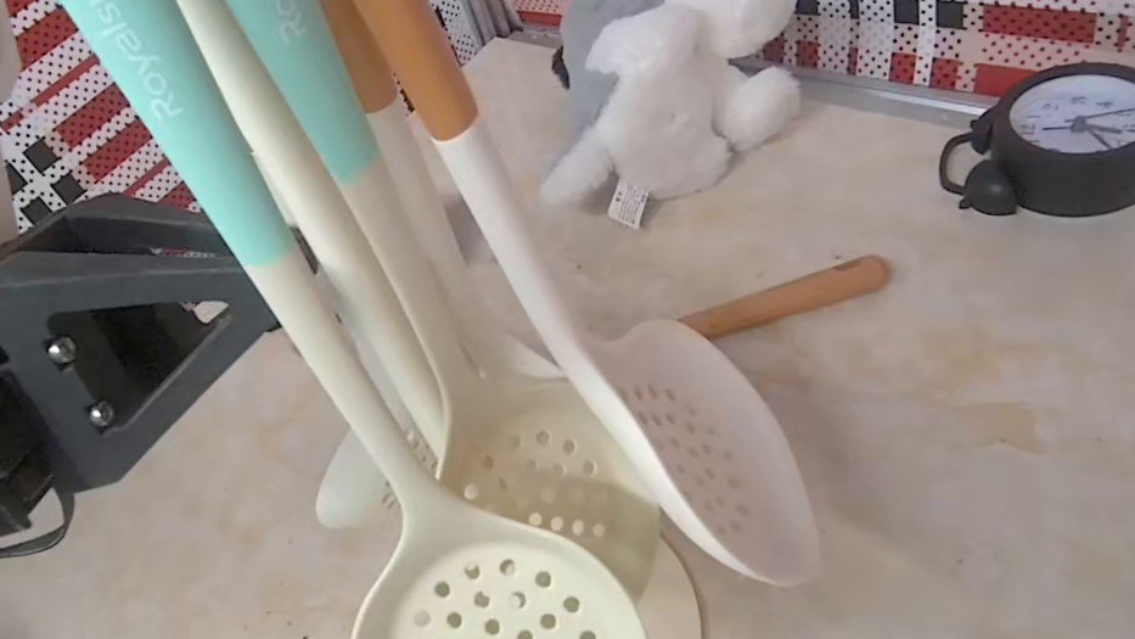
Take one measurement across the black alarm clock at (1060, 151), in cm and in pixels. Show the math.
Physical span ≈ 9.2 cm
Edge pixels: (1060, 67), (1060, 216)
Span in pixels = 216 - 67 = 149 px
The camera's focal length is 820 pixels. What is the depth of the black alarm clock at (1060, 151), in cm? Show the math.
Distance = focal length × physical span / span in pixels = 820 × 9.2 / 149 = 50.6 cm
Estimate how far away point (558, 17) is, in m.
0.89
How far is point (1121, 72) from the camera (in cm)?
48.3
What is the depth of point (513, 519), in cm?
27.7
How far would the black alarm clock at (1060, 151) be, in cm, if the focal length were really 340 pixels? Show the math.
Distance = focal length × physical span / span in pixels = 340 × 9.2 / 149 = 21.0 cm
